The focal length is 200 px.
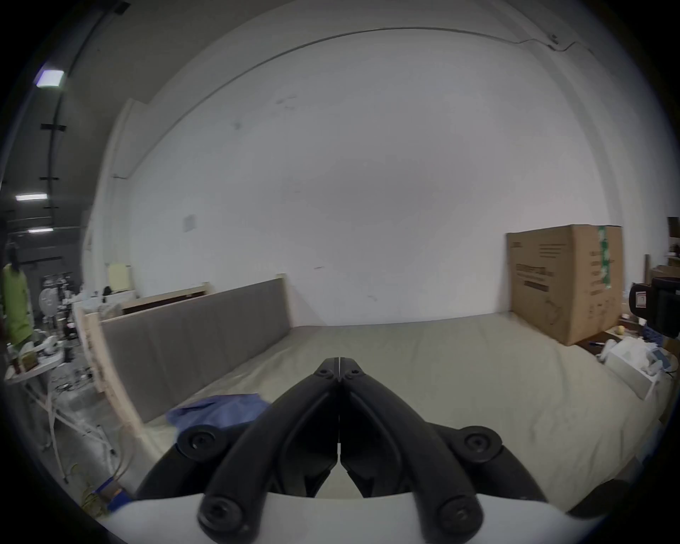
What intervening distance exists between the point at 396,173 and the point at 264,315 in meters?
1.18

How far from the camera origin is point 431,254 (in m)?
1.14

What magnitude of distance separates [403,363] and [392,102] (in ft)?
5.34

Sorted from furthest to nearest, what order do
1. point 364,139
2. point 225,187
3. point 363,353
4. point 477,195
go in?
1. point 225,187
2. point 364,139
3. point 477,195
4. point 363,353

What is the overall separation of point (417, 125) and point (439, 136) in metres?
0.16

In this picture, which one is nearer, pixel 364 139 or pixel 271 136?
pixel 364 139

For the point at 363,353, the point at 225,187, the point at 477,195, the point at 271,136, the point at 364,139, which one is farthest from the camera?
the point at 225,187

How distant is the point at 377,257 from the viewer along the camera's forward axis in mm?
1229

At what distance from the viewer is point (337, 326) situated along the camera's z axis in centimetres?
129.4

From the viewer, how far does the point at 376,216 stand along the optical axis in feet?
3.96

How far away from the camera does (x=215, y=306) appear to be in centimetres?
76.0

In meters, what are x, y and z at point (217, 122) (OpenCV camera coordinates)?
(-1.309, -1.605, 1.478)

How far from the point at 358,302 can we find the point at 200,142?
2335mm

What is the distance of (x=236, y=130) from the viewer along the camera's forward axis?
1.42m

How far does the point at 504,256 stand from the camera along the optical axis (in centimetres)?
100.6

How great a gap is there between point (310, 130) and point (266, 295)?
1219 millimetres

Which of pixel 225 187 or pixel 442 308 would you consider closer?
pixel 442 308

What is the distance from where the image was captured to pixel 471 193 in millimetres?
1027

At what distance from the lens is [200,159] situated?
1.57 meters

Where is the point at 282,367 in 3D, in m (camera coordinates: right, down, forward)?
(-0.253, 0.413, 0.794)

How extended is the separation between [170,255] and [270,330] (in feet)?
5.90

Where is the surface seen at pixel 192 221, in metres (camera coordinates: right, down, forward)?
(-1.498, -0.521, 1.645)

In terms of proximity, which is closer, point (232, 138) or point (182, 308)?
point (182, 308)
